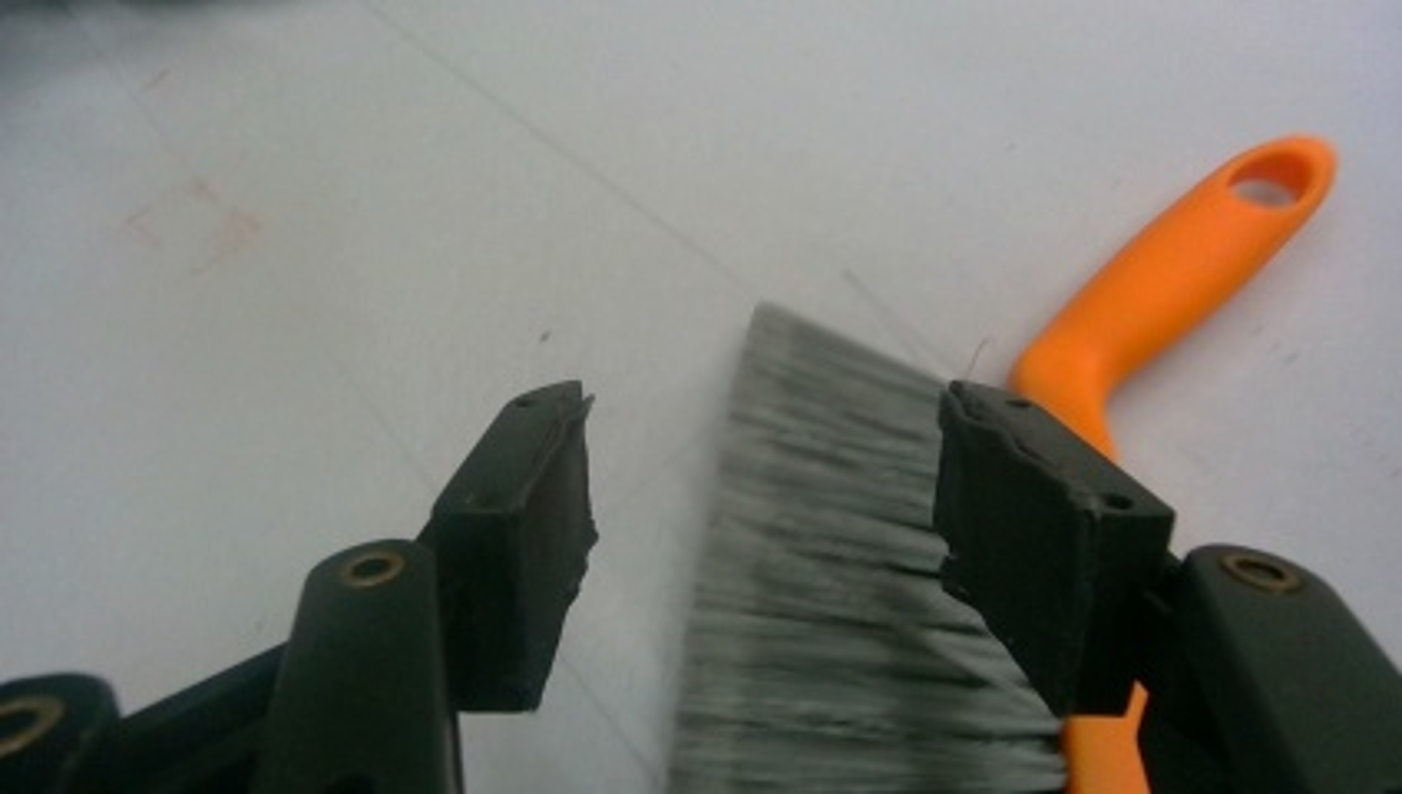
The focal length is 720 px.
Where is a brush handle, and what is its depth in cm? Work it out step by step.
Position in the image: (1205, 246)
Edges: (1137, 240), (1219, 307)
Apparent span = √((1219 − 1137)² + (307 − 240)²) = 106 px
True span ≈ 2.3 cm
Distance = focal length × true span ÷ apparent span = 720 × 2.3 ÷ 106 = 15.6 cm
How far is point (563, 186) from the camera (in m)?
0.218
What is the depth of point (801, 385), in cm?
17.2
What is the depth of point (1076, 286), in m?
0.180
